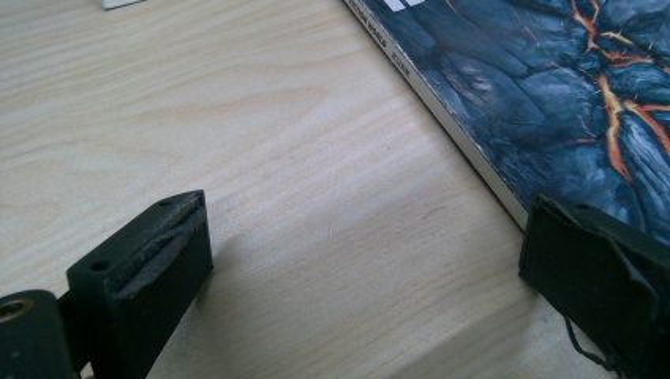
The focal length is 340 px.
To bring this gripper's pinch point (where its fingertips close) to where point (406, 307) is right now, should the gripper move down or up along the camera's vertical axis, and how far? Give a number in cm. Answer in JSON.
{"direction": "down", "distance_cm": 2.5}

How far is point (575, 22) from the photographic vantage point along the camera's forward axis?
5.01 inches

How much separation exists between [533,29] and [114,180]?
0.517 feet

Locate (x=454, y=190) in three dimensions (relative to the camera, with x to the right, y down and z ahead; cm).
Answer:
(3.8, 0.1, 10.7)

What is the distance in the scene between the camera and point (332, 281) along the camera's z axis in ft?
0.31

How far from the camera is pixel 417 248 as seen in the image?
0.10 m

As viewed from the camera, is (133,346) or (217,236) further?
(217,236)

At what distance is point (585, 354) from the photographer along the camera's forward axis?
85mm

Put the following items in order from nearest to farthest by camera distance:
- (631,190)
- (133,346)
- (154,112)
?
(133,346), (631,190), (154,112)

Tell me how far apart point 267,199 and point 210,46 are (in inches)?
2.95

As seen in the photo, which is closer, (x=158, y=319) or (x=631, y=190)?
(x=158, y=319)

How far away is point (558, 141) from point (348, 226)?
0.229ft

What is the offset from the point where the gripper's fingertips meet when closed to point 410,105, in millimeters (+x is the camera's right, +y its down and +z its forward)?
(17, -37, 11)

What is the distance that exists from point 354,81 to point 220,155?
0.185 feet

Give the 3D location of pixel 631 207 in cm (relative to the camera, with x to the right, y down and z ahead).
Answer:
(8.3, 0.5, 9.4)

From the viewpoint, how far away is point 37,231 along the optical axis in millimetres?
103

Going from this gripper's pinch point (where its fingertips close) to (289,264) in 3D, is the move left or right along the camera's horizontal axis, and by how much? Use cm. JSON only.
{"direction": "left", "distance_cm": 2.3}

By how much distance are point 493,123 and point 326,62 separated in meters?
0.07

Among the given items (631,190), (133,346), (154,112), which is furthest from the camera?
(154,112)

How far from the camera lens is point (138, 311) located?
0.200 feet

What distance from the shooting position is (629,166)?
100 mm

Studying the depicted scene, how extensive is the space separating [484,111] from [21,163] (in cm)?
15.5

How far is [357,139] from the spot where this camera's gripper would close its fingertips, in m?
0.02

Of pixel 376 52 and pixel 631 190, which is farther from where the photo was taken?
pixel 376 52

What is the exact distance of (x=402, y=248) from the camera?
0.325 ft

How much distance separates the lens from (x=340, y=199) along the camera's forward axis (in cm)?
10.6

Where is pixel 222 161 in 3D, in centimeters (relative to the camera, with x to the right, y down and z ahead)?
(-3.7, -0.9, 11.3)
